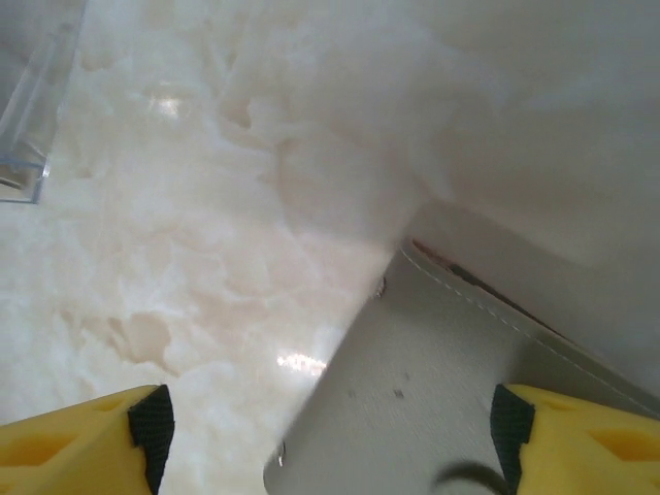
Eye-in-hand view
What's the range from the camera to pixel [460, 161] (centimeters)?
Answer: 10.9 centimeters or so.
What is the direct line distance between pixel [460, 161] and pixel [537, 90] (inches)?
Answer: Just about 1.0 inches.
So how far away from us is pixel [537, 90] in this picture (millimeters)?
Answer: Approximately 98 millimeters.
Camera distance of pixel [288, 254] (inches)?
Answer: 5.4 inches or so.
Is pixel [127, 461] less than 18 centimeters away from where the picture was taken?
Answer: Yep.
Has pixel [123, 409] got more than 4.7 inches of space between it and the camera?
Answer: Nope.
